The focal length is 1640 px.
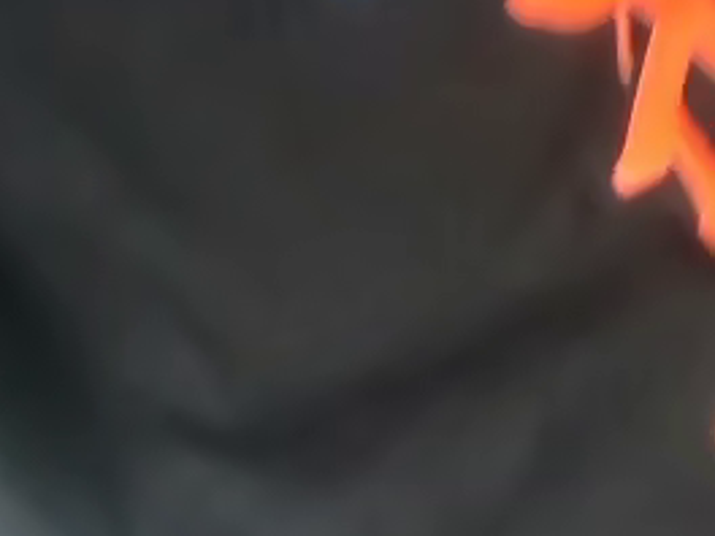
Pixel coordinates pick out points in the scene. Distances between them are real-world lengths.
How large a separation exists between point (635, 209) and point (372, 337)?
4.4 centimetres

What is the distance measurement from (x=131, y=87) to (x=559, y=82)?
2.60 inches

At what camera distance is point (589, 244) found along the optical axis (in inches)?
9.67

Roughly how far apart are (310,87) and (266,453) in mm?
56

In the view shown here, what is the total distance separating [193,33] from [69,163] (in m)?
0.028

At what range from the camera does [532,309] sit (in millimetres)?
246

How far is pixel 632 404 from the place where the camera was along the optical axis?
0.800 feet

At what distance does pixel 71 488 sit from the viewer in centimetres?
25.3

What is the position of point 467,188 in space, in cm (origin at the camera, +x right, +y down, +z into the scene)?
(1.7, -1.2, 24.8)

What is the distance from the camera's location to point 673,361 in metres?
0.243

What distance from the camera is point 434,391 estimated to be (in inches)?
9.75

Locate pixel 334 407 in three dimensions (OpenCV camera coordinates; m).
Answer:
(-0.003, 0.021, 0.250)

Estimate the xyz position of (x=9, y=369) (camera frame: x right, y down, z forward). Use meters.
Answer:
(-0.053, 0.016, 0.254)

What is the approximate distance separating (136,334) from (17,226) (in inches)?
0.99

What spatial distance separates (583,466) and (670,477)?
0.013m

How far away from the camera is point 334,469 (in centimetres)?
24.9

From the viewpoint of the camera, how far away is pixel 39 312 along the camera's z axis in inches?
10.04

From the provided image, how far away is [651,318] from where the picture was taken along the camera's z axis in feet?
0.800
